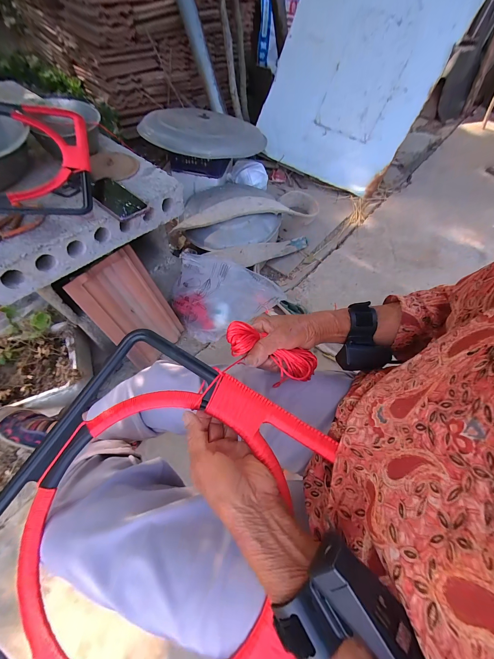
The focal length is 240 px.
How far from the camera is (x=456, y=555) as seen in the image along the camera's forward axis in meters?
0.145

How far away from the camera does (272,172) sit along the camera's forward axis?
173.1 centimetres

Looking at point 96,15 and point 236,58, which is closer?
point 96,15

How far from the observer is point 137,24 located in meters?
1.372

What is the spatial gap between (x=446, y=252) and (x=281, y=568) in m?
1.643

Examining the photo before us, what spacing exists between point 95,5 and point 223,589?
2.371m

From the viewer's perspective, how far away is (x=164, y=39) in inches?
61.48

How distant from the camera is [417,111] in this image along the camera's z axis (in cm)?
136.4

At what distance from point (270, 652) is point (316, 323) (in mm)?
331

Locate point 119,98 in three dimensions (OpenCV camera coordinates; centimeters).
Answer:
(-82.6, -149.5, 157.0)

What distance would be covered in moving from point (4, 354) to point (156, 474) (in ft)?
2.192

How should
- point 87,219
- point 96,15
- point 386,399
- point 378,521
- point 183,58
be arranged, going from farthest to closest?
point 183,58, point 96,15, point 87,219, point 386,399, point 378,521

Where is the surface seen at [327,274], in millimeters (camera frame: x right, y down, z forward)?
(373, -257, 1126)

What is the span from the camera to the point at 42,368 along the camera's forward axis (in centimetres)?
68.5

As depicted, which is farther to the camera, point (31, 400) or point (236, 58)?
point (236, 58)

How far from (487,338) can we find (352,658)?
248 mm

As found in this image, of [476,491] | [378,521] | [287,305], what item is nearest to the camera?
[476,491]

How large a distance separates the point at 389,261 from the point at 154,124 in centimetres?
133.6

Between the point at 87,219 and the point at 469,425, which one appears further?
the point at 87,219

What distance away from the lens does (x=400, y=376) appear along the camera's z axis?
26.7 centimetres

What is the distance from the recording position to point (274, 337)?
0.320 metres

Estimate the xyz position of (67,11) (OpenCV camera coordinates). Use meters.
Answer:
(-1.016, -1.797, 1.373)

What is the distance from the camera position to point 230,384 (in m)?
0.294
